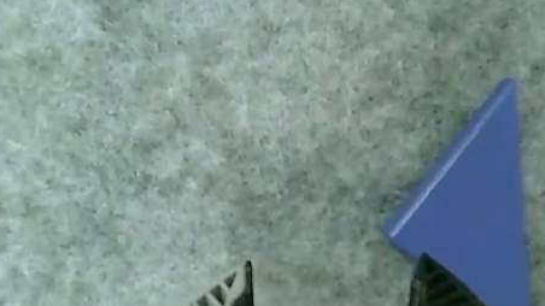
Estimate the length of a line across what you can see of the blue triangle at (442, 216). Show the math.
True size ≈ 3.3 cm
Edge pixels: (389, 220), (524, 210)
Size in pixels = √((524 − 389)² + (220 − 210)²) = 135 px
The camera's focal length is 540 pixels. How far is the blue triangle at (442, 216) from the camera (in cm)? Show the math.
Depth = focal length × true size / size in pixels = 540 × 3.3 / 135 = 13.2 cm
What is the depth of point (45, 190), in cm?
12.9
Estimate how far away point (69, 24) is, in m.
0.126
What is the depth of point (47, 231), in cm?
13.0
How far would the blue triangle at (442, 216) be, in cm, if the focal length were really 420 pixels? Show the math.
Depth = focal length × true size / size in pixels = 420 × 3.3 / 135 = 10.3 cm
